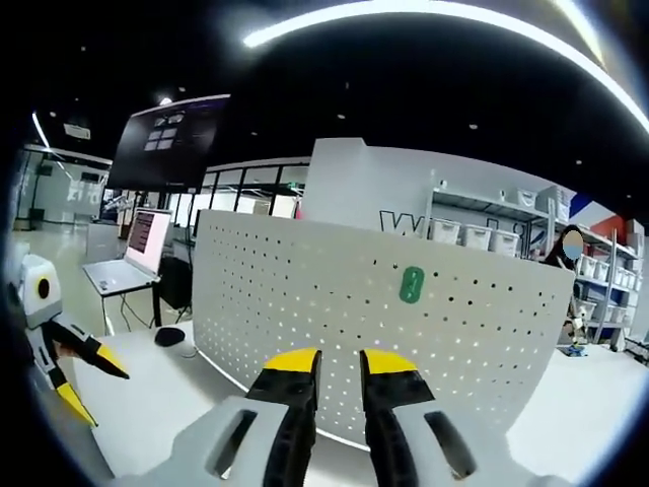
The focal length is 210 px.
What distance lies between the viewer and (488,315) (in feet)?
0.674

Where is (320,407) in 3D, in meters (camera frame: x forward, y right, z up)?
(0.289, -0.025, -0.267)

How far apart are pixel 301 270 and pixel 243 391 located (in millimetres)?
314

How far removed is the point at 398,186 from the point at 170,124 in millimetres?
2581

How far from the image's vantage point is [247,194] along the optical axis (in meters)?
4.243

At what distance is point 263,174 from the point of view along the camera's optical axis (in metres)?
4.092

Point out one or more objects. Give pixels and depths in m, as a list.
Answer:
- pegboard (335, 315): 0.285 m
- green hook (410, 285): 0.247 m

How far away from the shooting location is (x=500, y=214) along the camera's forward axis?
6.667 feet

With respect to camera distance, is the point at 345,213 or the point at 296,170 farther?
the point at 296,170

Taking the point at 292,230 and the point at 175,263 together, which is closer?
the point at 292,230

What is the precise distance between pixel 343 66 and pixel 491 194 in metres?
2.354

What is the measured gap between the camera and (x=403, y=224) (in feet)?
8.564

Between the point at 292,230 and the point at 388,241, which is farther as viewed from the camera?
the point at 292,230

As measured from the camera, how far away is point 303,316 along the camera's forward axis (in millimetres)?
305

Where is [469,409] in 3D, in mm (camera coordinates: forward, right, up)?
(198, 192, -232)

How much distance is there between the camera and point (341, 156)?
9.322 feet

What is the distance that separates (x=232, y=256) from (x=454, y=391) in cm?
43.2

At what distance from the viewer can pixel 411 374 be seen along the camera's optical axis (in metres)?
0.074
